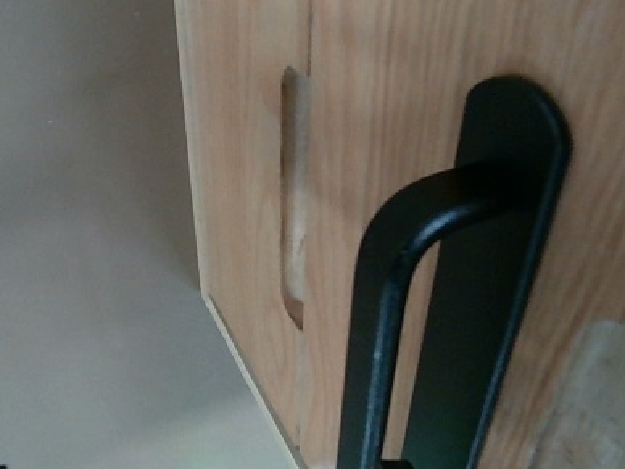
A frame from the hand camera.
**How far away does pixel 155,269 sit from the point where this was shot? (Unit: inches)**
about 17.2 inches

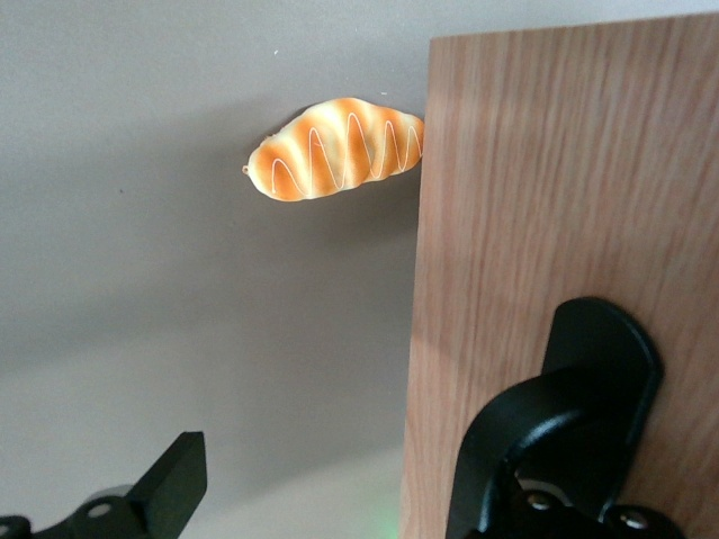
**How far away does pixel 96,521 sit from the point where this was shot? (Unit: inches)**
about 3.8 inches

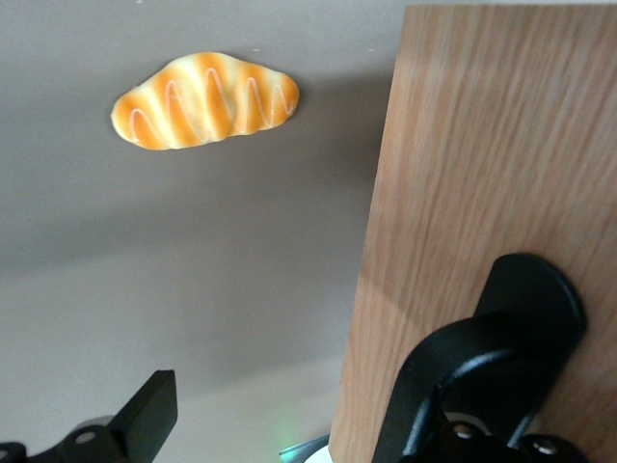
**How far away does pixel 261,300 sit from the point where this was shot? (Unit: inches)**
about 16.2 inches

